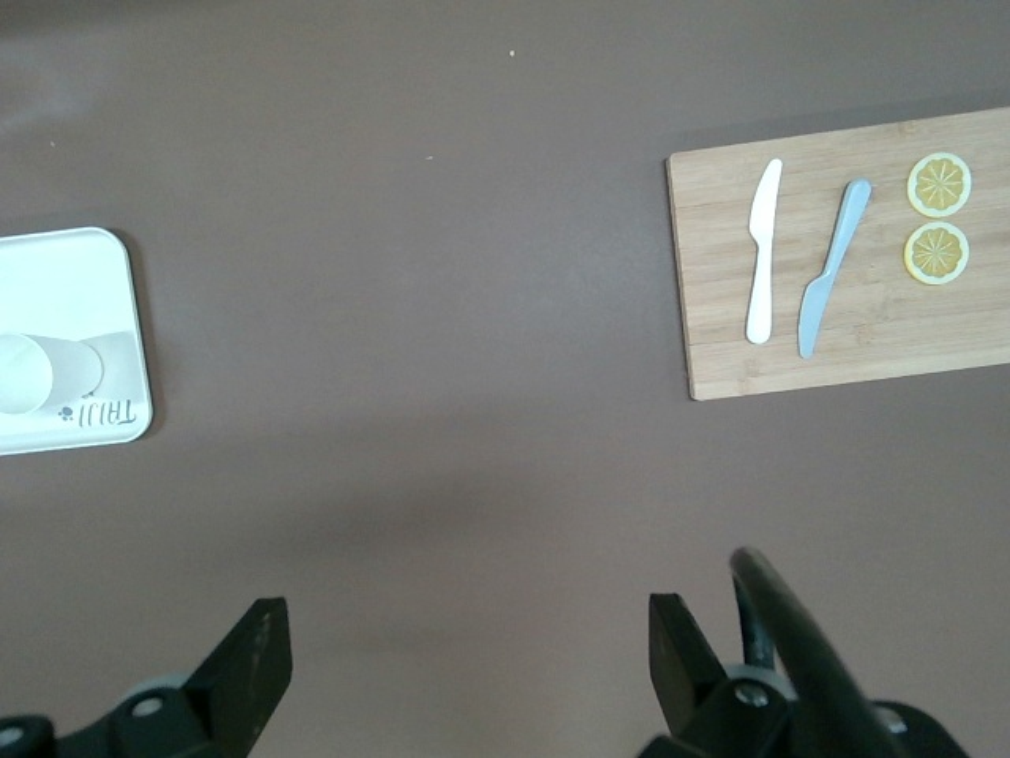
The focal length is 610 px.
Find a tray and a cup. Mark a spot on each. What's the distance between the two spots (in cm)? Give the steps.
Tray: pixel (95, 269), depth ~ 61.5 cm
Cup: pixel (32, 375), depth ~ 57.1 cm
Difference in the image plane ~ 11.2 cm
Depth difference = 61.5 - 57.1 = 4.4 cm
Distance = sqrt(difference in the image plane**2 + depth difference**2) = sqrt(11.2**2 + 4.4**2) = 12.0 cm
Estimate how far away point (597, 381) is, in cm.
61.2
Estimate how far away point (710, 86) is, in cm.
58.4
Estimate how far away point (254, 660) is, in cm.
12.9
